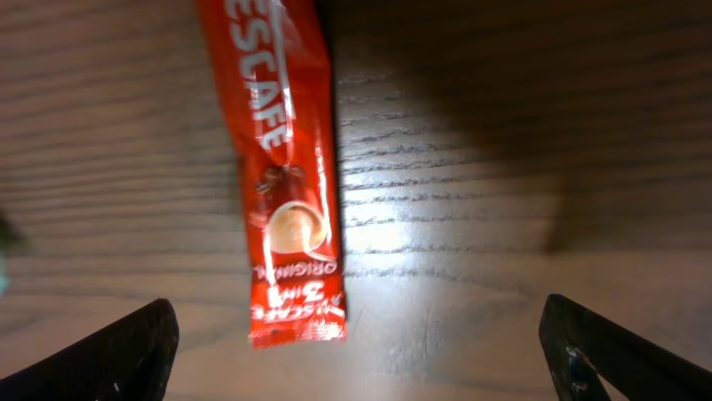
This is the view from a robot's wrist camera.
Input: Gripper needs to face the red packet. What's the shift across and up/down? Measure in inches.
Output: Left 0.7 in, up 2.8 in
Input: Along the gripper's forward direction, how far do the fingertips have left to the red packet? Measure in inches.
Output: Roughly 0.3 in
